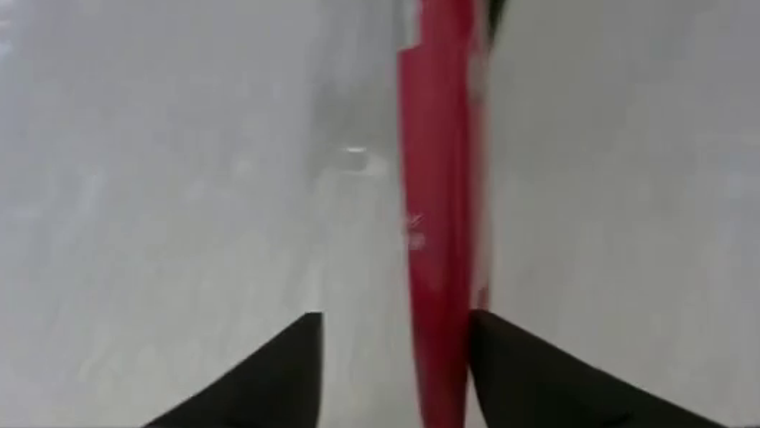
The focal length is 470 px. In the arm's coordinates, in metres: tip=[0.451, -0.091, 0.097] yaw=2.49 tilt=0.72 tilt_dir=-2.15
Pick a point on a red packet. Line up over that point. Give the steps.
Red packet: at (444, 237)
Going straight down, the gripper lands at: (393, 381)
Error right in the image ~ 0.011 m
Error up in the image ~ 0.020 m
Image right, in the arm's axes = (cos(yaw), sin(yaw)) = (cos(2.49), sin(2.49)) = (-0.795, 0.606)
Image up, in the arm's axes = (-sin(yaw), cos(yaw)) = (-0.606, -0.795)
Move = error right * image right + error up * image up = 0.011 * (-0.795, 0.606) + 0.020 * (-0.606, -0.795) = (-0.021, -0.009) m
Goal = tip + move = (0.451, -0.091) + (-0.021, -0.009) = (0.430, -0.100) m
Length of the move = sqrt((-0.021)**2 + (-0.009)**2) = 0.023 m
Lined up before the move (within 0.02 m)? 0.023 >= 0.02, so no
